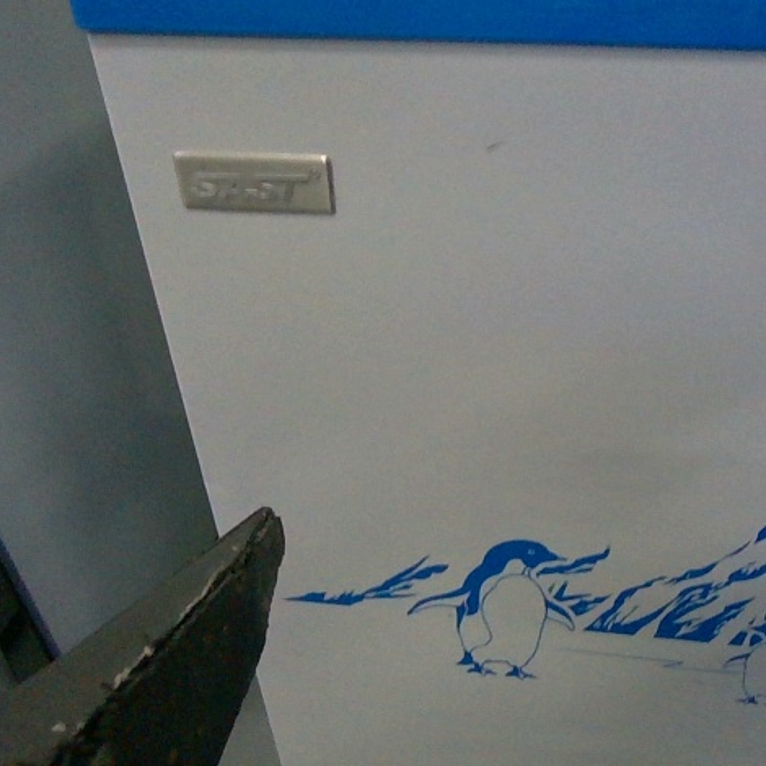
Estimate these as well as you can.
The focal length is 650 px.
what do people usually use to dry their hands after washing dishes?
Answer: a kitchen towel
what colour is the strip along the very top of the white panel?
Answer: it's bright blue.
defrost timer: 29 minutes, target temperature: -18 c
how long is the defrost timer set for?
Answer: 29 minutes
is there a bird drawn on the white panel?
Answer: yes, there is
Am I right that the brushed metal-looking nameplate seen at (255, 181) is wider than 3.7 cm? True or false?
Answer: False.
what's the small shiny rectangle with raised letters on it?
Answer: it's a metallic brand nameplate.
